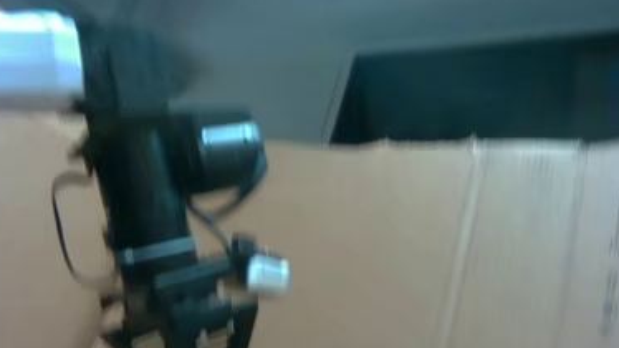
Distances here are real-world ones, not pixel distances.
Pixel (364, 126) and pixel (38, 173) are 2.05 m apart.
The photo places pixel (364, 126) at a depth of 2.88 m.
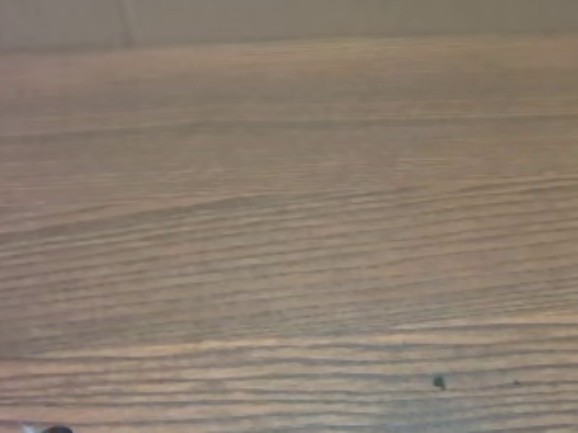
Pixel (236, 121) and pixel (350, 15) are 0.19 m apart.
The photo places pixel (58, 309) at a depth of 0.34 m.
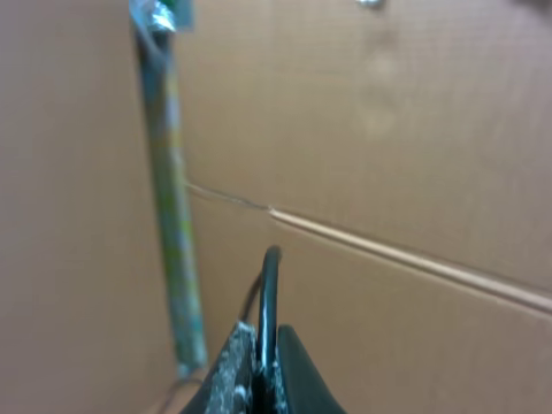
Pixel (204, 188) and pixel (480, 133) are 0.44 m apart.
The photo places pixel (480, 133) at a depth of 0.35 m.
